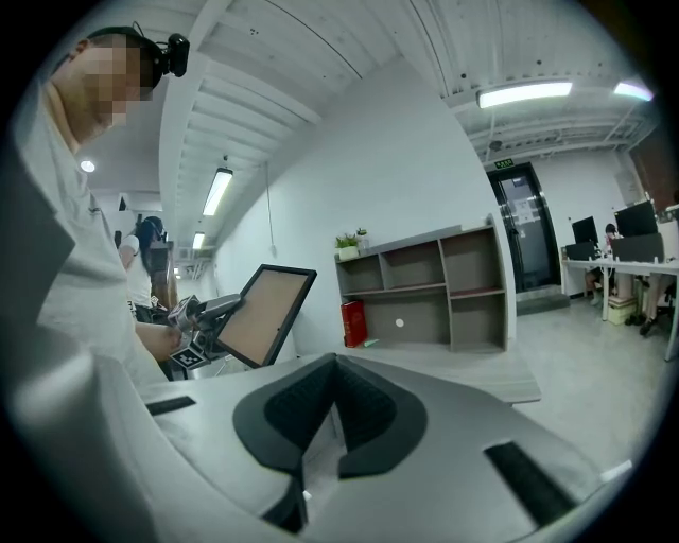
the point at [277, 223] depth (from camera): 1.61 m.
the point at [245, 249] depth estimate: 2.18 m.
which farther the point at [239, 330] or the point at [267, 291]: The point at [267, 291].
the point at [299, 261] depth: 1.41 m.
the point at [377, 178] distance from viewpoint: 0.92 m.
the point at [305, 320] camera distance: 1.42 m.
